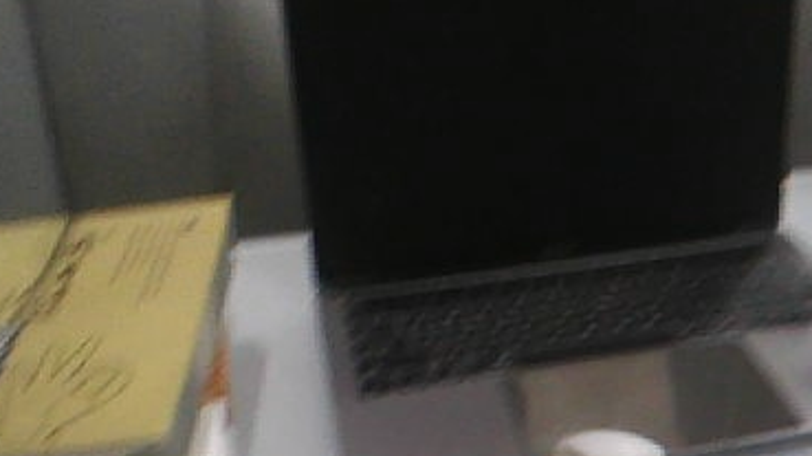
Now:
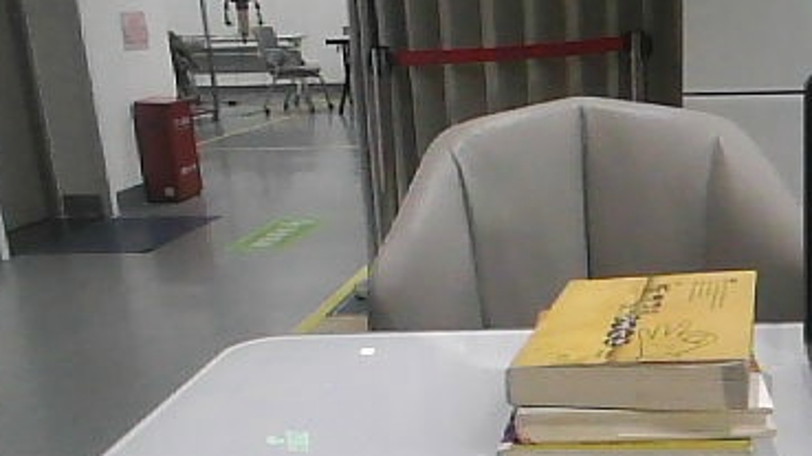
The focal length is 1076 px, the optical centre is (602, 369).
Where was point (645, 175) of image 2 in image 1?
out of view
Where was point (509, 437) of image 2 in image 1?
out of view
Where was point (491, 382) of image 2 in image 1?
out of view
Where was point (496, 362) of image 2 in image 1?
out of view
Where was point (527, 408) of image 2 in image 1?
out of view
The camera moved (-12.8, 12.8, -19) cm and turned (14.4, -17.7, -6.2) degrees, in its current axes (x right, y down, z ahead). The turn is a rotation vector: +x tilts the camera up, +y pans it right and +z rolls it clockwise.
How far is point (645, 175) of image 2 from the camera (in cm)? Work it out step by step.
Same point in image 1: out of view, so can't triangulate
Depth: about 117.4 cm
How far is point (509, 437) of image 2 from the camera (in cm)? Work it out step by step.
Same point in image 1: out of view, so can't triangulate
Depth: about 65.7 cm
